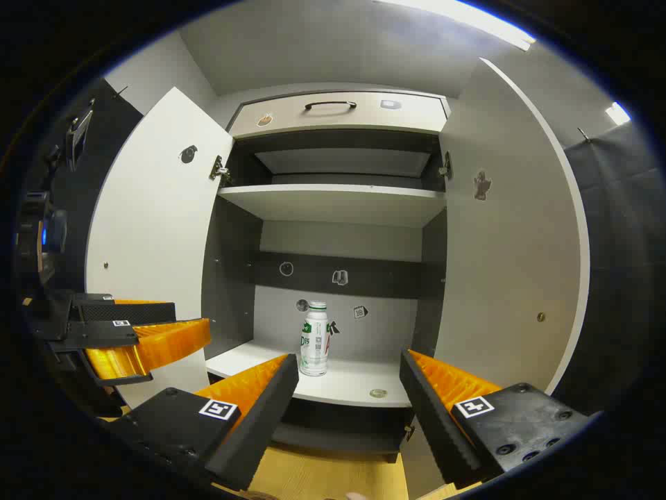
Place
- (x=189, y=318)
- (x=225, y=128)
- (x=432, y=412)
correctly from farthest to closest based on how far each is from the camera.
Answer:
(x=225, y=128)
(x=189, y=318)
(x=432, y=412)

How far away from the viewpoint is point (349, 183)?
2.087ft

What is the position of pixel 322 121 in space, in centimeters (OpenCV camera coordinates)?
(-2.7, -30.8, 39.5)

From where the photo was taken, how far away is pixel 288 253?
0.612 metres

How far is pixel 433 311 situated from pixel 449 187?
0.272 m

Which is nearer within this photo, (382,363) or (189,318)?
(189,318)

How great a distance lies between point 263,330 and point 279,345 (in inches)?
2.68

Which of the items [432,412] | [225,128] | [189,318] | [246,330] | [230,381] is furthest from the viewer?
[246,330]

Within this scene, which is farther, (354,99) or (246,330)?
(246,330)

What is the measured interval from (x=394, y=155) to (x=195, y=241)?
0.498m

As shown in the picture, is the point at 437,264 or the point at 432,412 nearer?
the point at 432,412

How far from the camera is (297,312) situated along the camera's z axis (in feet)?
1.917

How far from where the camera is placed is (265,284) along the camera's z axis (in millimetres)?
611

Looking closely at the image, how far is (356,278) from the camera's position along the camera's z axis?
57.0 cm

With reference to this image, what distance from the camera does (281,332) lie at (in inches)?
23.03

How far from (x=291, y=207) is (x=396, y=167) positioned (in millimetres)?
313

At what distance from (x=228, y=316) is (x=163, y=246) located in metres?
0.276

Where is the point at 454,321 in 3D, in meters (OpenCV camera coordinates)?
(0.174, 0.117, 0.271)

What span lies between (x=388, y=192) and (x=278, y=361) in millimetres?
343

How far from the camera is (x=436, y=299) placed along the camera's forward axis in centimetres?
39.5

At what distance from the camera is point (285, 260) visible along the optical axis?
61.0 cm

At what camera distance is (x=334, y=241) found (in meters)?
0.594

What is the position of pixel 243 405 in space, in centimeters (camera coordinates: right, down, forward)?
(-4.4, 8.2, 7.3)
